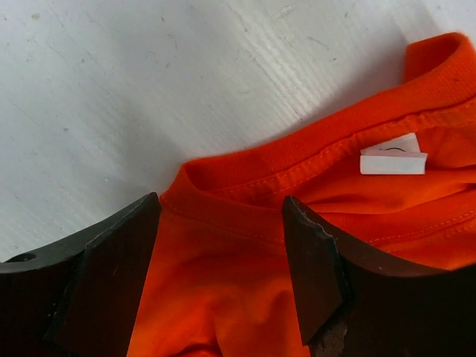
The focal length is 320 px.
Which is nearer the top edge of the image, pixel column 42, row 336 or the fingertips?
the fingertips
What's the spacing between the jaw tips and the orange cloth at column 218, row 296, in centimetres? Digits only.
5.2
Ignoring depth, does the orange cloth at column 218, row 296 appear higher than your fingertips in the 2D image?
no
